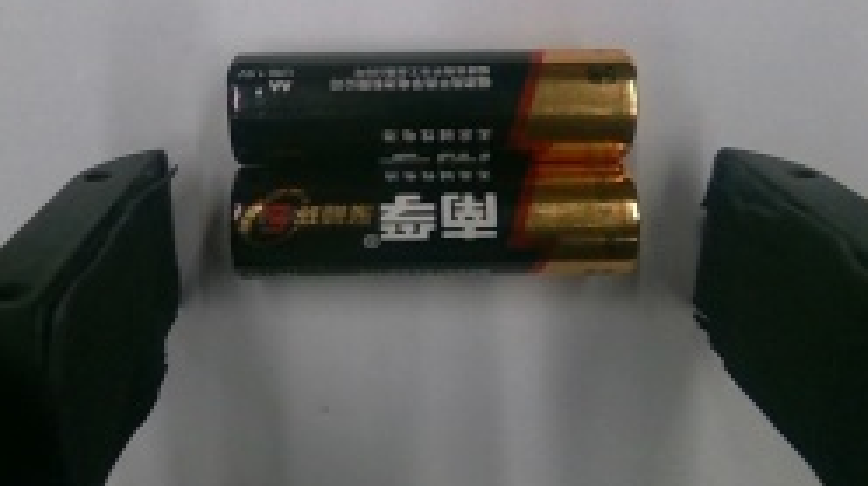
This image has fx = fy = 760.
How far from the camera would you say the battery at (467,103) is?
3.6 in, roughly.
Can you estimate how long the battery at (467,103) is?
Around 1.9 in long.
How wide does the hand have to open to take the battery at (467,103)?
Just about 0.5 in.
